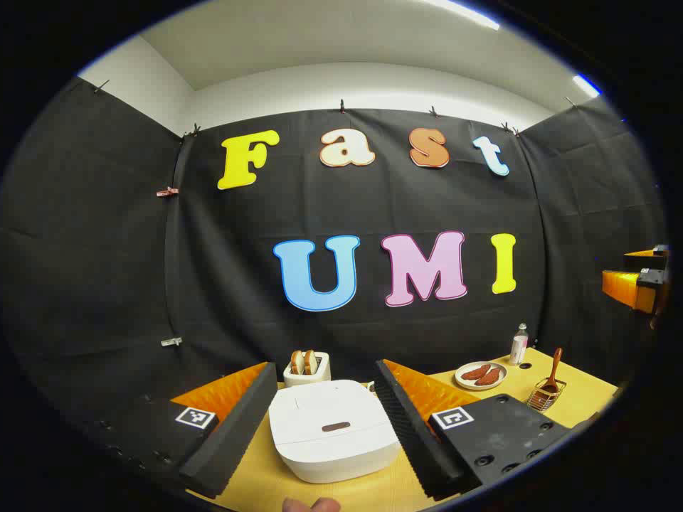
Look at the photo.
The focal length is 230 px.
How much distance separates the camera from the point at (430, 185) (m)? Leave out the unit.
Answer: 0.859
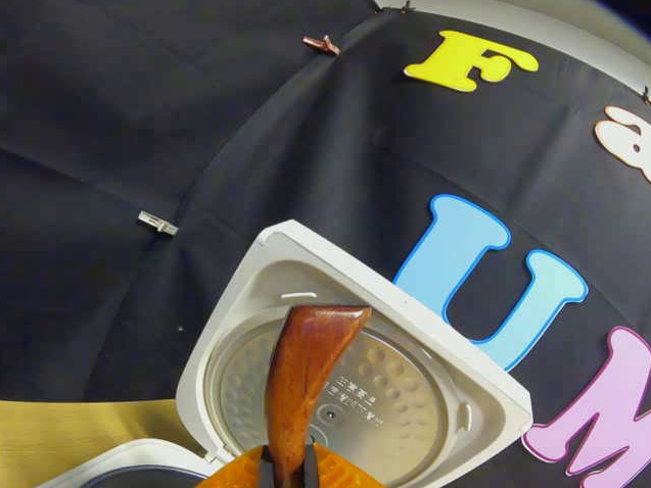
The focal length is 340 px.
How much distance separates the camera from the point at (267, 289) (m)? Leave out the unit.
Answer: 0.219
